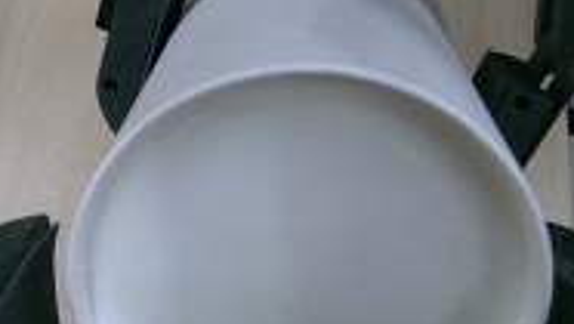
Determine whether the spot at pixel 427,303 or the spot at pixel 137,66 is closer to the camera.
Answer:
spot at pixel 427,303
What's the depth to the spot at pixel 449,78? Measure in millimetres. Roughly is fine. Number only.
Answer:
84
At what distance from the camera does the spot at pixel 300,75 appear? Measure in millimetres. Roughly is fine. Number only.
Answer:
72
